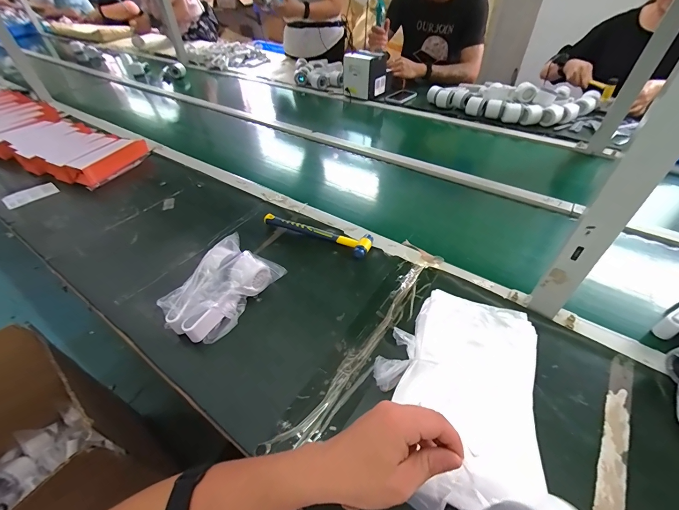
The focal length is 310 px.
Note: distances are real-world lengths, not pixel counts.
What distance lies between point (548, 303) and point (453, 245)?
226 millimetres

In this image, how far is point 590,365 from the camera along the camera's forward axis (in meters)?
0.443

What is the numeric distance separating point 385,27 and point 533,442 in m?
1.346

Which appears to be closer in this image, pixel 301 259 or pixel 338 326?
pixel 338 326

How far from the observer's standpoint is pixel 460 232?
27.40 inches

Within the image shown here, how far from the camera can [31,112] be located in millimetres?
1097

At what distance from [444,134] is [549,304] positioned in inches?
63.22

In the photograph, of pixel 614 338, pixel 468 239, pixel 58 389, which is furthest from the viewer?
pixel 58 389

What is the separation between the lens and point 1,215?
2.423ft

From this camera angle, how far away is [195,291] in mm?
501

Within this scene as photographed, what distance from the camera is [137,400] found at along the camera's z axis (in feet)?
3.949

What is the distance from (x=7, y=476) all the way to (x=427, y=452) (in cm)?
101.0

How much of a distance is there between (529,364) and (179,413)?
123.9cm

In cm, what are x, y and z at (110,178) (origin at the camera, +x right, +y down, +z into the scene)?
(-64.7, -21.7, 87.5)

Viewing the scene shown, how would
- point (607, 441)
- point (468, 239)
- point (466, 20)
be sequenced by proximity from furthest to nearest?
point (466, 20) > point (468, 239) > point (607, 441)

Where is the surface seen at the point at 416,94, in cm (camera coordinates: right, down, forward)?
(31.3, -65.5, 126.4)

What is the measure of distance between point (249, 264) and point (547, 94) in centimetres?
110.4

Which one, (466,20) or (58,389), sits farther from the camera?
(466,20)

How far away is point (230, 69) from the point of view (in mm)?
1607

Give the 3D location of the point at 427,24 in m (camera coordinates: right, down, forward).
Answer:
(0.392, -1.029, 1.380)

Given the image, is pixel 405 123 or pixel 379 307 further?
pixel 405 123

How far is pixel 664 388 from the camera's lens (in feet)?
1.365

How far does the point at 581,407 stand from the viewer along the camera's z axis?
405mm
